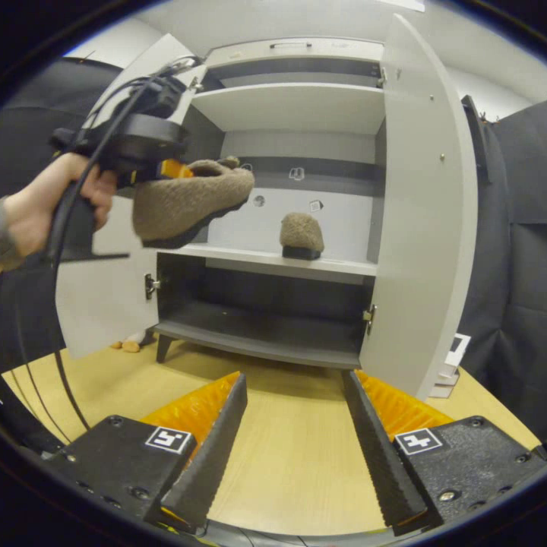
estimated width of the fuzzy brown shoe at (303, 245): 2.7 inches
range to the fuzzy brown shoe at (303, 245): 15.7 inches
